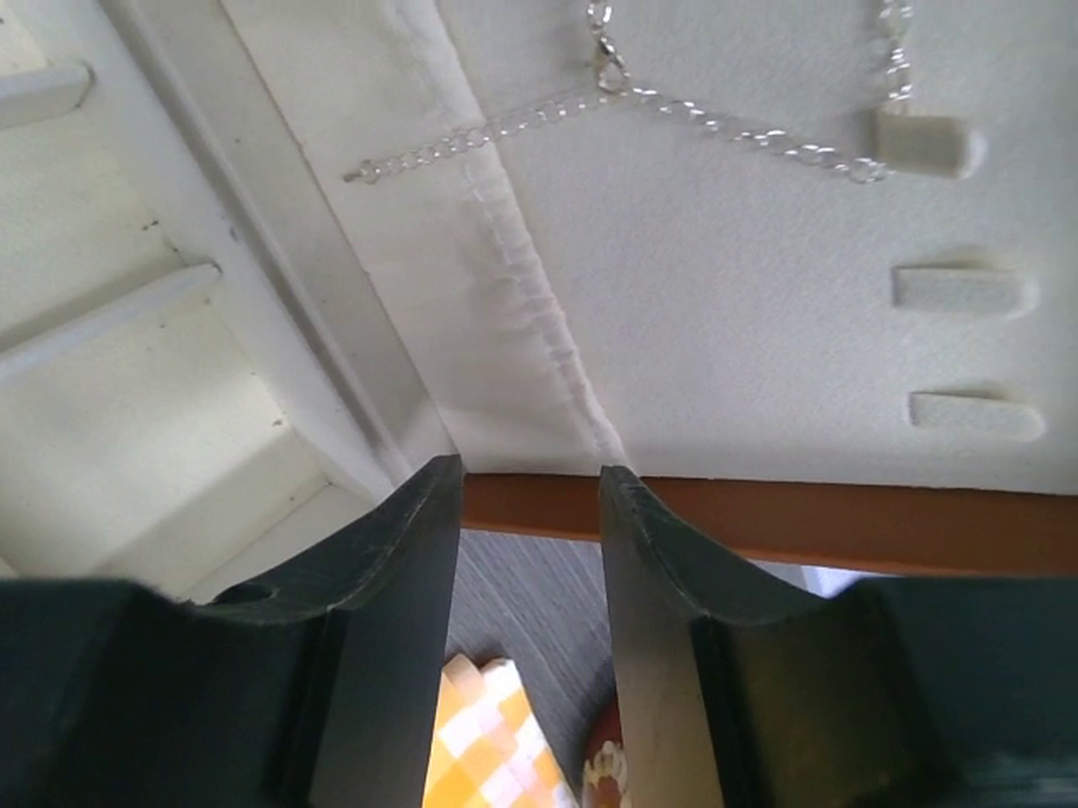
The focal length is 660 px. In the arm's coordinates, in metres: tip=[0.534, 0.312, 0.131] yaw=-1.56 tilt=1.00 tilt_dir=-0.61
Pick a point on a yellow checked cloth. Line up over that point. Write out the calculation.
Yellow checked cloth: at (492, 758)
Where the gripper would land: (420, 453)
Offset right in the picture ≈ 0.072 m
Offset up in the picture ≈ -0.158 m
Picture right, in the arm's axes = (cos(yaw), sin(yaw)) = (cos(-1.56), sin(-1.56)) = (0.011, -1.000)
Picture up, in the arm's axes = (-sin(yaw), cos(yaw)) = (1.000, 0.011)
Move = offset right × picture right + offset up × picture up = 0.072 × (0.011, -1.000) + (-0.158) × (1.000, 0.011) = (-0.157, -0.074) m
Goal = tip + move = (0.534, 0.312) + (-0.157, -0.074) = (0.377, 0.238) m
Length of the move = √((-0.157)² + (-0.074)²) = 0.174 m
Lined up before the move (within 0.02 m)? 0.174 ≥ 0.02, so no
